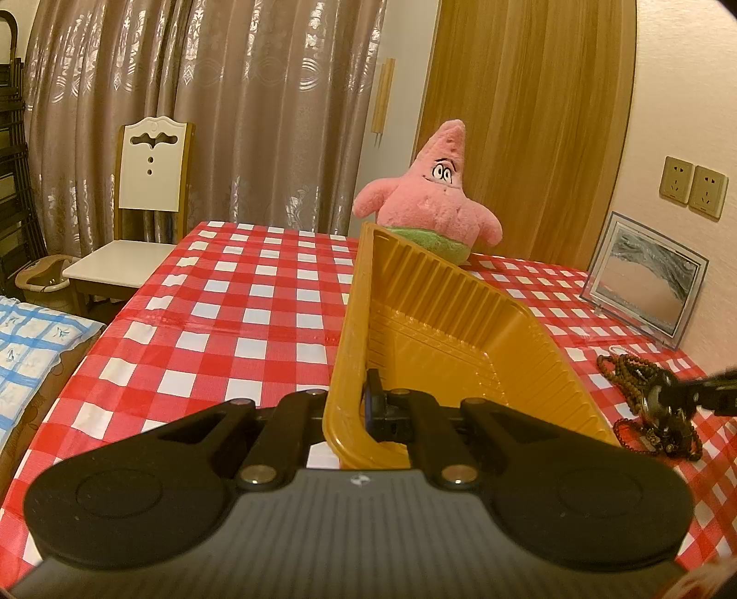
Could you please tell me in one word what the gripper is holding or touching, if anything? Tray
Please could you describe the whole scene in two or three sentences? A black gripper is at the edge of an empty golden-yellow tray above a table with a red and white checked cloth. A pink starfish-shaped plush toy sits behind the tray, with a framed picture and some beaded strings to the right. In the background are a white chair, patterned curtains and a wooden panel.
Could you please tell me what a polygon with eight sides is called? An octagon
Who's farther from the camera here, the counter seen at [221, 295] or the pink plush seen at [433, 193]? The pink plush.
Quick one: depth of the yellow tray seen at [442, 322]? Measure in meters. 0.336 meters.
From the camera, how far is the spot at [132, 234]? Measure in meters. 1.307 meters.
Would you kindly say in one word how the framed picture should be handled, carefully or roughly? Carefully
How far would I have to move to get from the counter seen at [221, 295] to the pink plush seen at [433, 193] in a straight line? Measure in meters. 0.323 meters.
